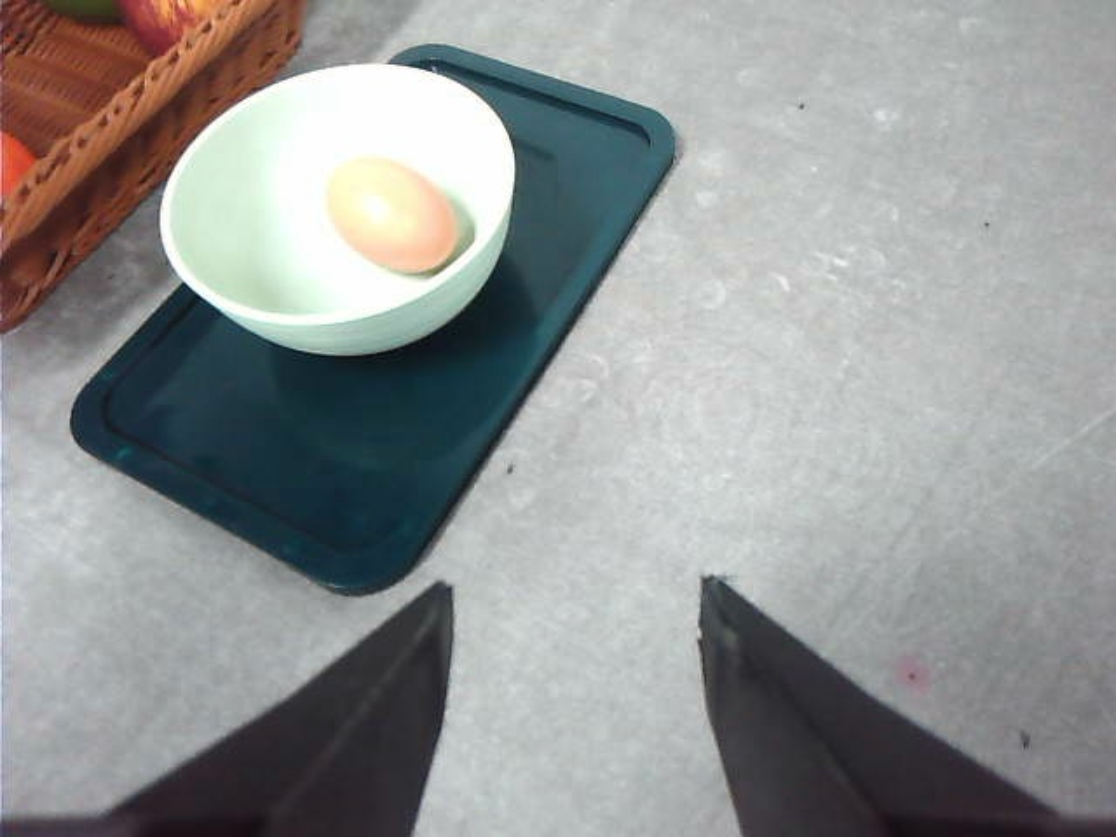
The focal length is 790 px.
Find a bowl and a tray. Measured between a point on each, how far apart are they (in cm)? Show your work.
Bowl: pixel (246, 227), depth: about 32.6 cm
Tray: pixel (335, 461), depth: about 30.7 cm
Difference across the image: about 10.4 cm
Depth difference = 32.6 - 30.7 = 1.9 cm
Total distance = sqrt(difference across the image^2 + depth difference^2) = sqrt(10.4^2 + 1.9^2) = 10.6 cm
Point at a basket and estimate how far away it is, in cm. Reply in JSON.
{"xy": [107, 114], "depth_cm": 31.8}
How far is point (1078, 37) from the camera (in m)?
0.41
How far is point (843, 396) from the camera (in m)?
0.32
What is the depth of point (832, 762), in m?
0.07
